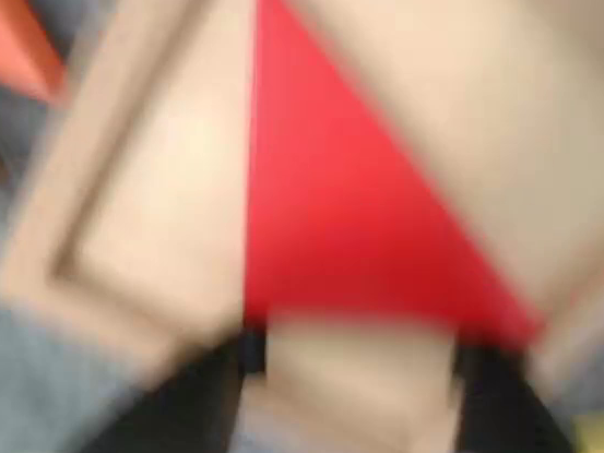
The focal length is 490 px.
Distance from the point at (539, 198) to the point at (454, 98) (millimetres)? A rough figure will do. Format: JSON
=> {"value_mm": 29}
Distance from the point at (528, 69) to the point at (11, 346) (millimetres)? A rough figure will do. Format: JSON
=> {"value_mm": 147}
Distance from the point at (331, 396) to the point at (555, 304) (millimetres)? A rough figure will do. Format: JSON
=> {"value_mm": 60}
